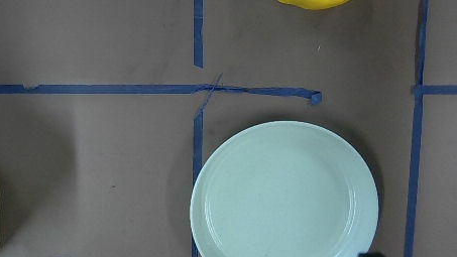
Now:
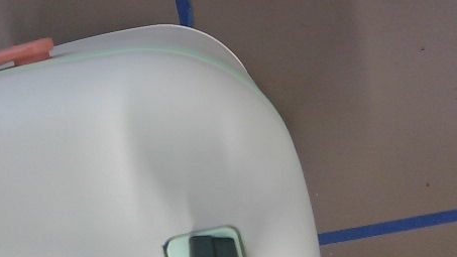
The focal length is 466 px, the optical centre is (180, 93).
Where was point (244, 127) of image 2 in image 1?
out of view
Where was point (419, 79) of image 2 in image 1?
[110, 204]
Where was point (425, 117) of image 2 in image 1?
[111, 228]
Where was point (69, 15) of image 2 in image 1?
out of view
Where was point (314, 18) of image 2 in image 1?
[51, 154]
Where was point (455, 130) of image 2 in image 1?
[129, 240]
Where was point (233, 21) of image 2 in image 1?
[3, 145]
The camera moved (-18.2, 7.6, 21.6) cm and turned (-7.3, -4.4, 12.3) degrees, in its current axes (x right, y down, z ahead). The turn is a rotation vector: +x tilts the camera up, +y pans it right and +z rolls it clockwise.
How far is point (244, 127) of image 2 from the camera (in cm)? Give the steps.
Match in image 1: out of view, so can't triangulate
Depth ≈ 15.6 cm
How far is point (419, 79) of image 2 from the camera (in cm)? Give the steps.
Match in image 1: (110, 204)
Lens distortion: small
Corrected for the turn = (110, 204) rotated by (7.3, 4.4, -12.3) degrees = (165, 151)
Parallax in x = 165 − 419 = -254 px
Pixels from centre = 165 − 180 = -15 px
Depth = (focal length × move right − pixels from centre × move ahead) ÷ parallax = (466 × (-18.2) − (-15) × 21.6) ÷ (-254) = (-8481.2 − (-324)) ÷ (-254) = -8157.2 ÷ (-254) = 32.1 cm
